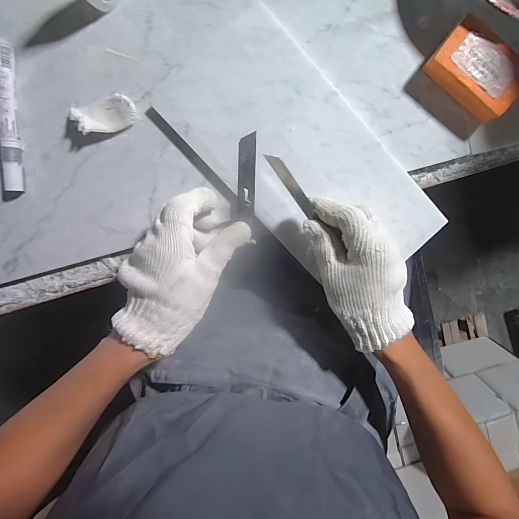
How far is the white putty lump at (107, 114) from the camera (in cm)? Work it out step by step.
Endpoints: (76, 126), (136, 107)
True size ≈ 6.3 cm
Size in the image = √((136 − 76)² + (126 − 107)²) = 63 px
Focal length ≈ 300 px
Depth = focal length × true size ÷ size in the image = 300 × 6.3 ÷ 63 = 30.0 cm
